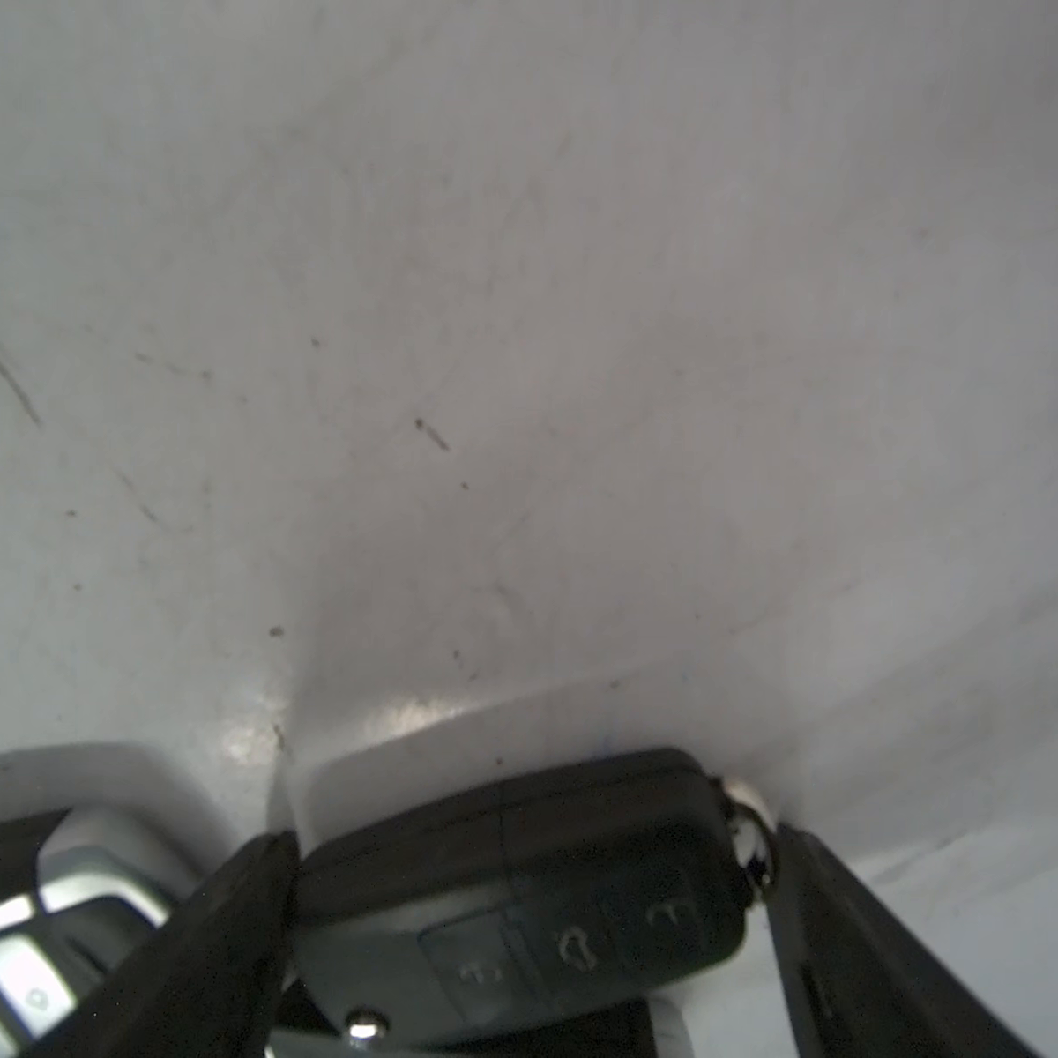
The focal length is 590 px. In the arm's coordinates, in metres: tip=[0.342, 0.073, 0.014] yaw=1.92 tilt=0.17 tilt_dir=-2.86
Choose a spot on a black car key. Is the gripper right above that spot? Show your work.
Black car key: pixel (557, 890)
Where the gripper would land: (537, 867)
Error right in the picture ≈ 0.003 m
Error up in the picture ≈ 0.013 m (as if seen from straight overhead; perspective puts the point's pixel below the landing spot)
Picture right, in the arm's axes = (cos(yaw), sin(yaw)) = (cos(1.92), sin(1.92)) = (-0.342, 0.940)
Picture up, in the arm's axes = (-sin(yaw), cos(yaw)) = (-0.940, -0.342)
Move = error right · picture right + error up · picture up = 0.003 · (-0.342, 0.940) + 0.013 · (-0.940, -0.342) = (-0.013, -0.002) m
New position = tip + move = (0.342, 0.073) + (-0.013, -0.002) = (0.329, 0.071) m
Distance to move = √((-0.013)² + (-0.002)²) = 0.013 m
Lined up (within 0.02 m)? 0.013 < 0.02, so yes
